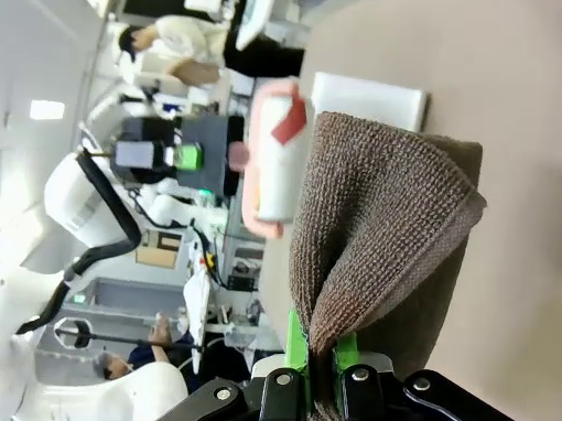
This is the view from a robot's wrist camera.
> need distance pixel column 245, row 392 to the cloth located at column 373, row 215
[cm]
Somewhere around 6.3 centimeters.
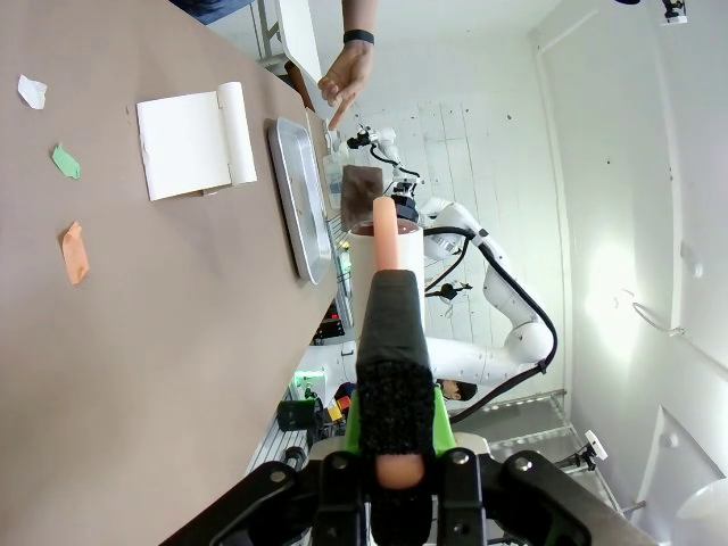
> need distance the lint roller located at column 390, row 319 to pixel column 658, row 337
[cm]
Somewhere around 280.7 centimeters.
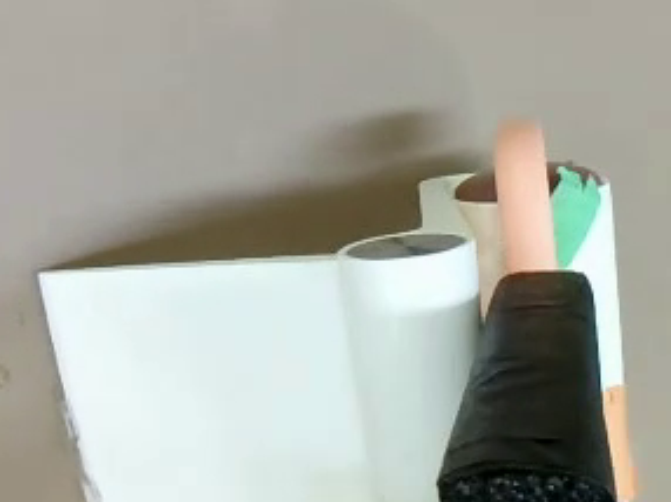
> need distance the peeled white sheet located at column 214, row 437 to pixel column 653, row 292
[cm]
Somewhere around 19.7 centimeters.
